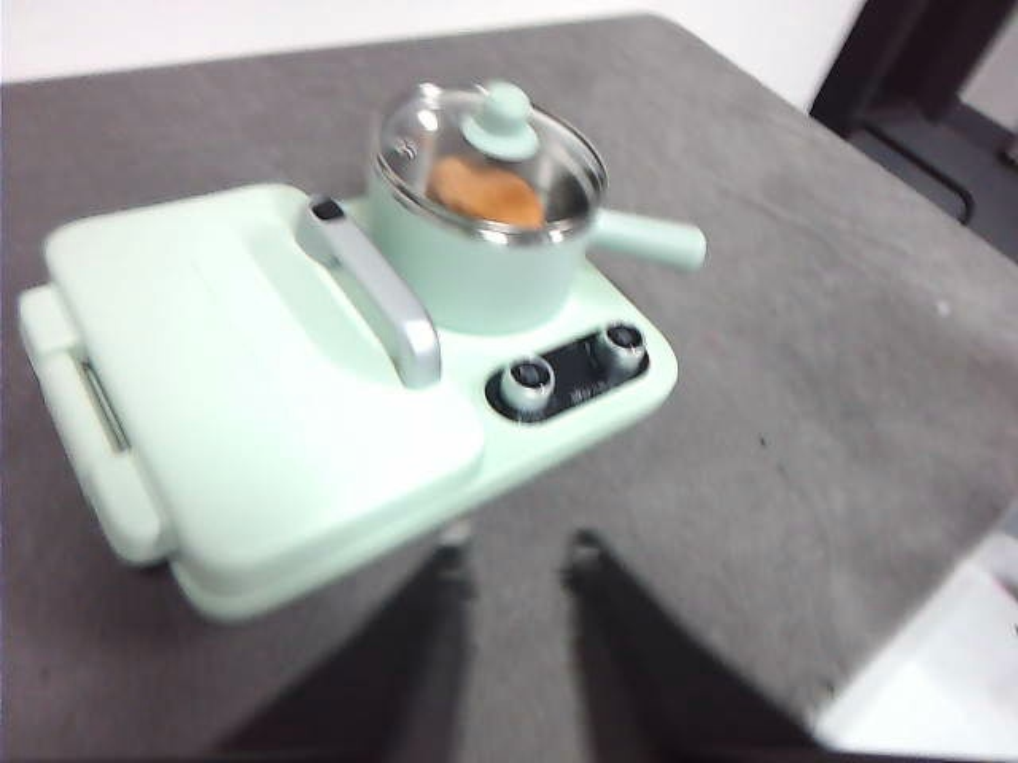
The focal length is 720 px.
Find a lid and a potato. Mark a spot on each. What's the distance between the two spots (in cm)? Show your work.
Lid: pixel (505, 115), depth ≈ 44.1 cm
Potato: pixel (485, 191), depth ≈ 46.0 cm
Difference across the image ≈ 4.3 cm
Depth difference = 46.0 - 44.1 = 1.9 cm
Distance = √(difference across the image² + depth difference²) = √(4.3² + 1.9²) = 4.7 cm
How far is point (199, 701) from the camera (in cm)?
36.2
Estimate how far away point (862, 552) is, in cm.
51.7
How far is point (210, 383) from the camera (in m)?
0.378
